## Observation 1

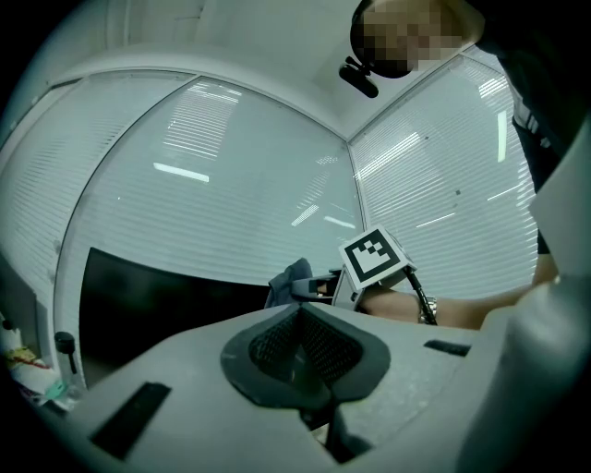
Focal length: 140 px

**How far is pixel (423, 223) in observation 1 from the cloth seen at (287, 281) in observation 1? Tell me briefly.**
They're about 0.664 m apart.

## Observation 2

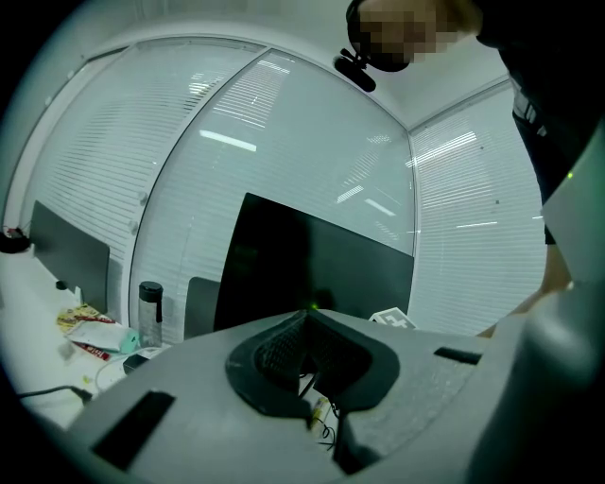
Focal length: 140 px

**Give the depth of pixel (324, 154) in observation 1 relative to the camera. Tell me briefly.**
It's 0.829 m away.

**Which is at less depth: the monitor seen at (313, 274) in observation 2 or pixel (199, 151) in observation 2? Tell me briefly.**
That's the monitor seen at (313, 274) in observation 2.

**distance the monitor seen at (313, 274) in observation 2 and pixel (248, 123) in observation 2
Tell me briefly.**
About 0.613 m, straight-line.

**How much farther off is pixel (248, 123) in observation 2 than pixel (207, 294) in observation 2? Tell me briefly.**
Around 0.123 m deeper.

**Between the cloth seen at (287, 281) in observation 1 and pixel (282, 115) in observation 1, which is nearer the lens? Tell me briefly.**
Looks like the cloth seen at (287, 281) in observation 1.

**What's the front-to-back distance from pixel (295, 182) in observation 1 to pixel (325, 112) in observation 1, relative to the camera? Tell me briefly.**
Pixel (325, 112) in observation 1 is farther by 0.451 m.

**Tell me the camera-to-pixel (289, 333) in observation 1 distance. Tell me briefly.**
Somewhere near 0.089 m.

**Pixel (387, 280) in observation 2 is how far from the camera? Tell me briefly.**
Roughly 0.404 m.

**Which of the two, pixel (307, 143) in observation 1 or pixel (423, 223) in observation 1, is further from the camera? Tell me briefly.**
It would be pixel (307, 143) in observation 1.

